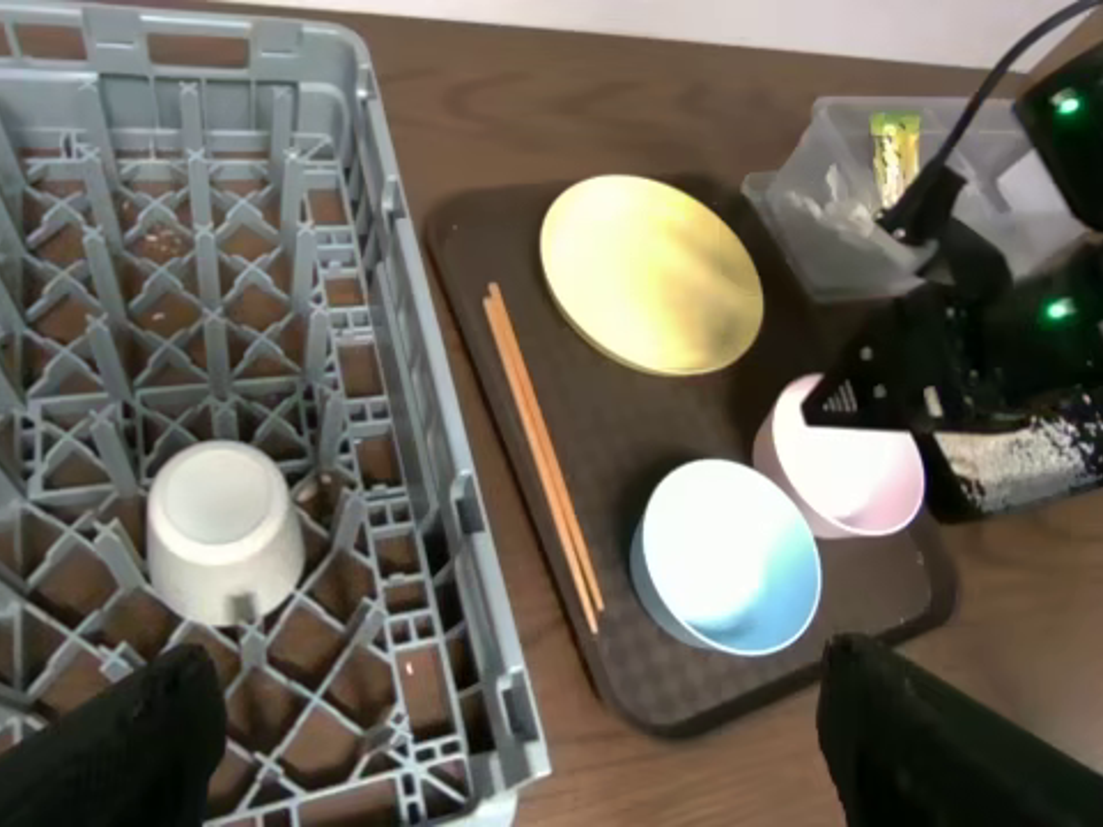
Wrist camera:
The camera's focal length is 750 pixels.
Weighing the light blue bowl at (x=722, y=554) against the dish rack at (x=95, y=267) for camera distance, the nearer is the dish rack.
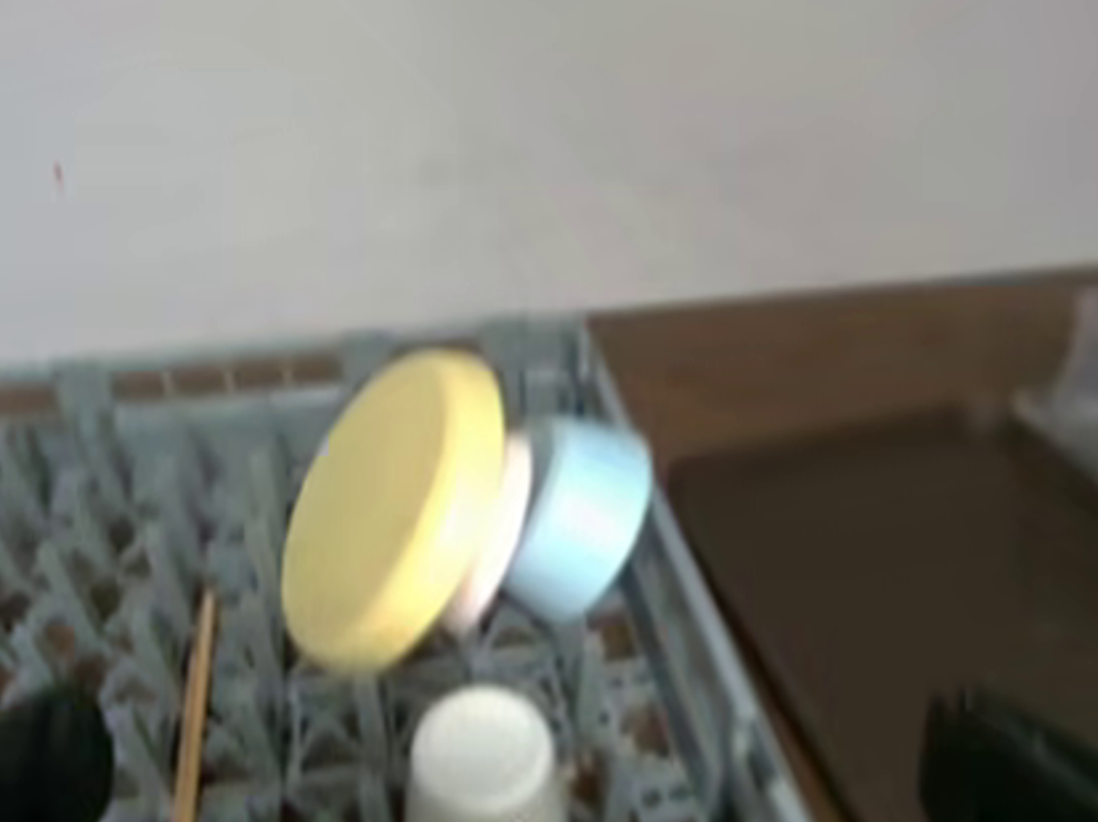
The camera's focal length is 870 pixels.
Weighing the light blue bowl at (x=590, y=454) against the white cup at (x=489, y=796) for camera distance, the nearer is the white cup.
